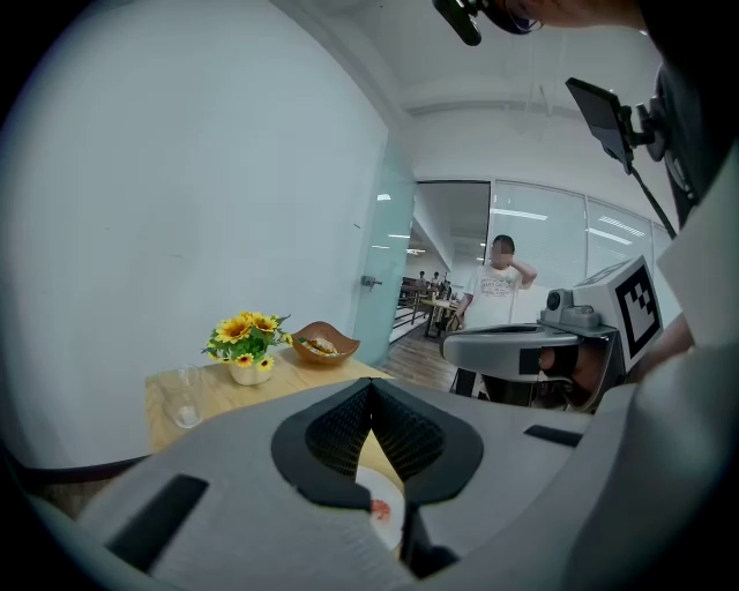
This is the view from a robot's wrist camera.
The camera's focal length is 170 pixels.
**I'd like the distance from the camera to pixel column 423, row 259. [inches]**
147.9 inches

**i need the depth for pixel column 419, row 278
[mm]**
3832 millimetres

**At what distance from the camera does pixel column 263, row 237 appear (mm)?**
708 millimetres

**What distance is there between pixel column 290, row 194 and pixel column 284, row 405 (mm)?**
953 millimetres

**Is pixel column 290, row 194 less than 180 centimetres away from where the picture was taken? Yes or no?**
yes

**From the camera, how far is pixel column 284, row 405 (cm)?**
7.1 centimetres

